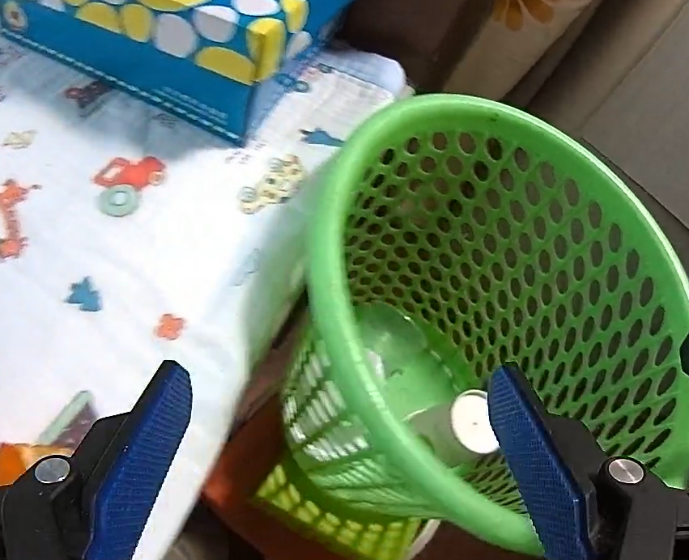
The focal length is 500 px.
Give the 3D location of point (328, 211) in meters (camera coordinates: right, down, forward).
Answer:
(-0.007, -0.029, 0.213)

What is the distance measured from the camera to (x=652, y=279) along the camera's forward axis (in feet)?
1.01

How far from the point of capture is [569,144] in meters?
0.32

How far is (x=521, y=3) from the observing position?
0.55m

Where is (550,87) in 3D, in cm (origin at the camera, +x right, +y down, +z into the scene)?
(35.3, -32.1, 75.2)

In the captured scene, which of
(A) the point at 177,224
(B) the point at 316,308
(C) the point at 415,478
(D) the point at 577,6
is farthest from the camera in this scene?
(D) the point at 577,6

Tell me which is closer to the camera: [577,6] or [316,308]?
[316,308]

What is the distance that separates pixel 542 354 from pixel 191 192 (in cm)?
31.3

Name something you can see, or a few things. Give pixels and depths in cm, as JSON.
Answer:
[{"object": "green basket", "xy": [645, 235], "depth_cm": 31.0}]

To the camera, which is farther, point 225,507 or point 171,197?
point 225,507

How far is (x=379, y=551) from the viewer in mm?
381

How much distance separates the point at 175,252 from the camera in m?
0.24

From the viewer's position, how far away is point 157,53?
0.24 metres

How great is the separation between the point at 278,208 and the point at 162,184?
6.5cm

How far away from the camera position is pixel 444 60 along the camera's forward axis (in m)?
0.37

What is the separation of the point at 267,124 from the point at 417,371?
281 millimetres

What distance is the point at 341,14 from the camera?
332 mm

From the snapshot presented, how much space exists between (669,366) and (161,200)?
0.33 meters
